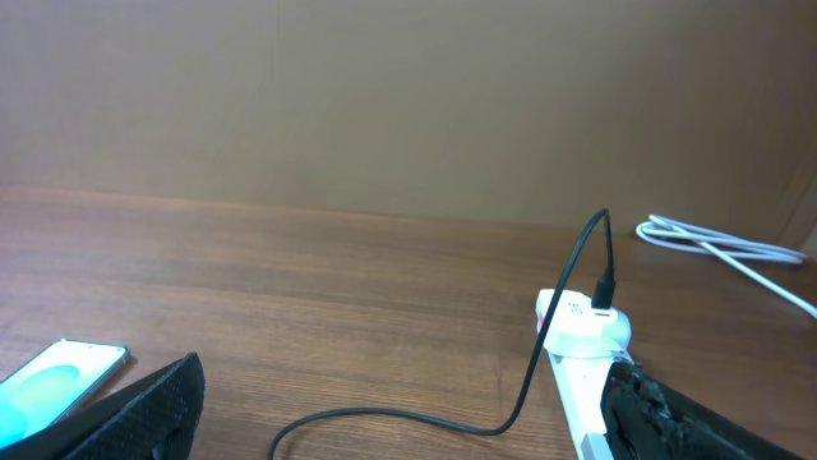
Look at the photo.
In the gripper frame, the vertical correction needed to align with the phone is 162 mm down.
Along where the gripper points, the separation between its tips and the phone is 151 mm.
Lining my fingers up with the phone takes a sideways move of 264 mm to the left.
